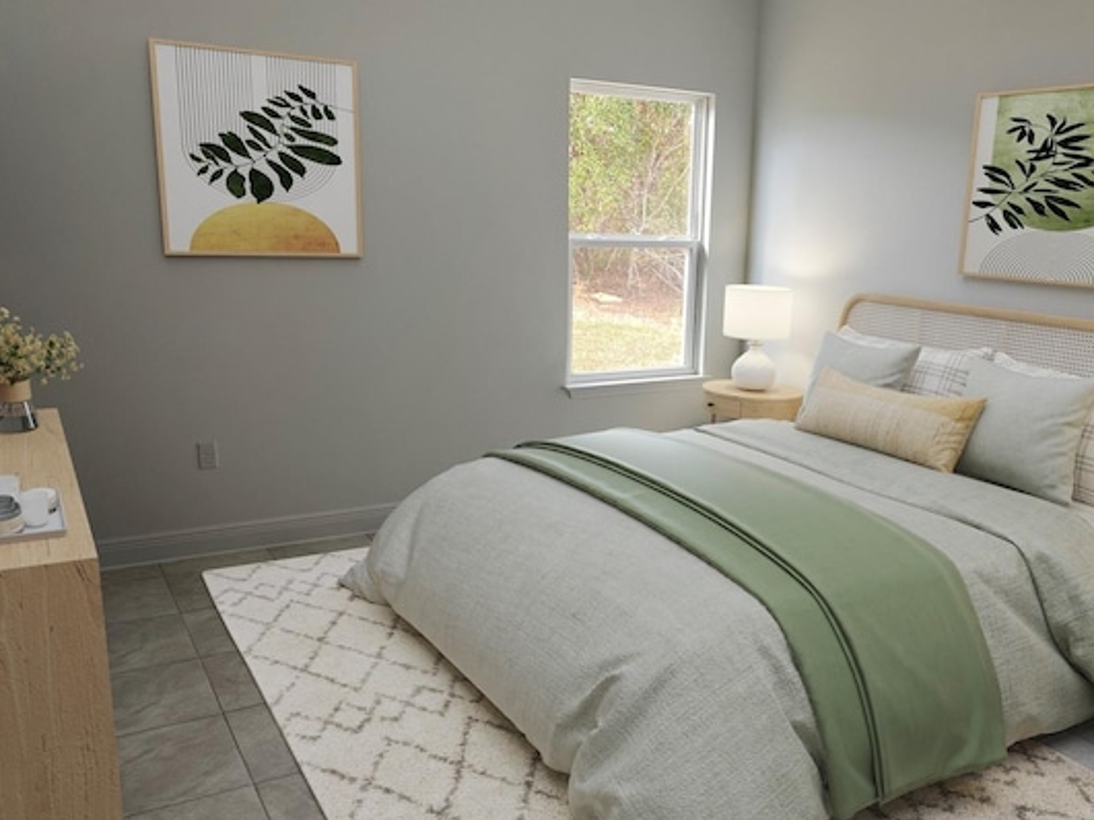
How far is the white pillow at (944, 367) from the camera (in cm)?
386.9
